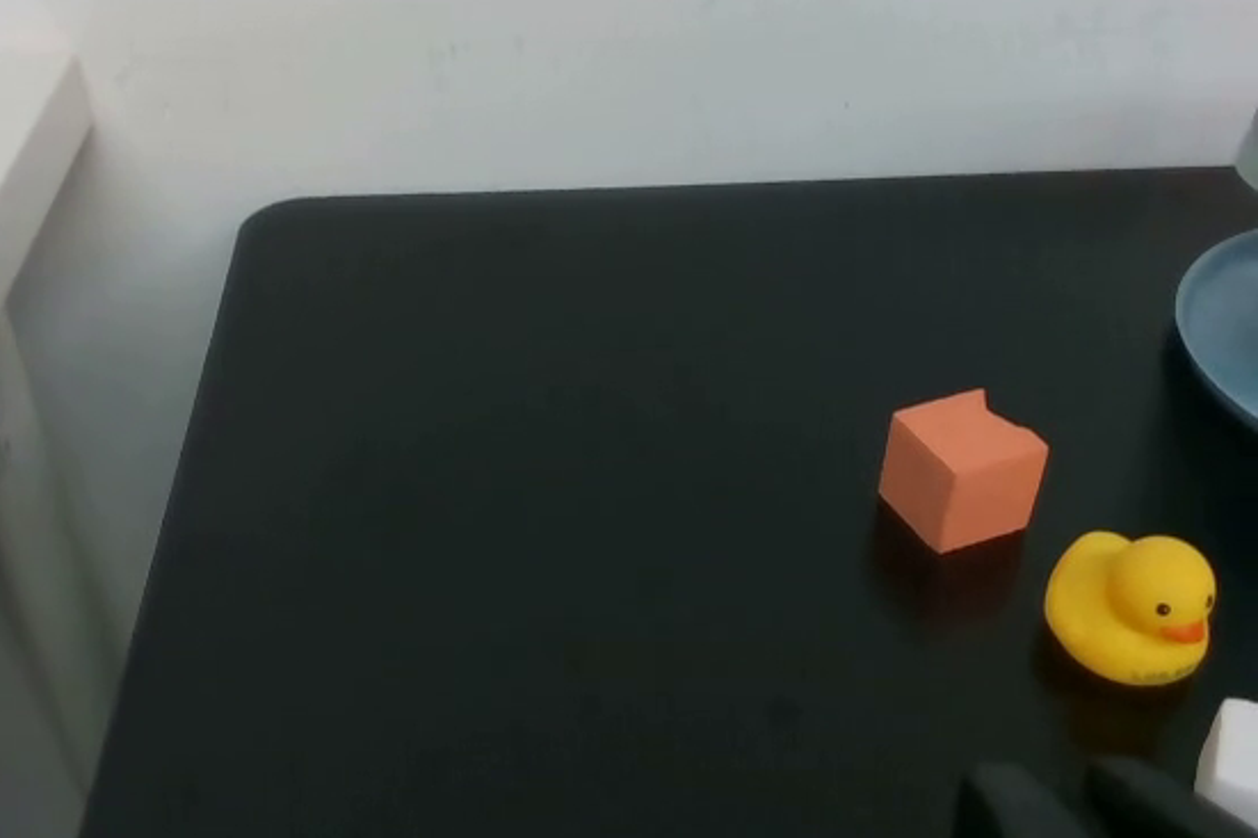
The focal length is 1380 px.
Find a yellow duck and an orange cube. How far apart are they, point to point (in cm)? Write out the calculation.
Yellow duck: at (1133, 606), depth: about 43.3 cm
Orange cube: at (962, 469), depth: about 47.2 cm
Gap across the image: about 6.0 cm
Depth gap = 47.2 - 43.3 = 3.9 cm
Straight-line distance = sqrt(gap across the image^2 + depth gap^2) = sqrt(6.0^2 + 3.9^2) = 7.2 cm
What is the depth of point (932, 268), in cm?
64.5
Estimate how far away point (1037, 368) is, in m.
0.579
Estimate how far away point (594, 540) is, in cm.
49.7
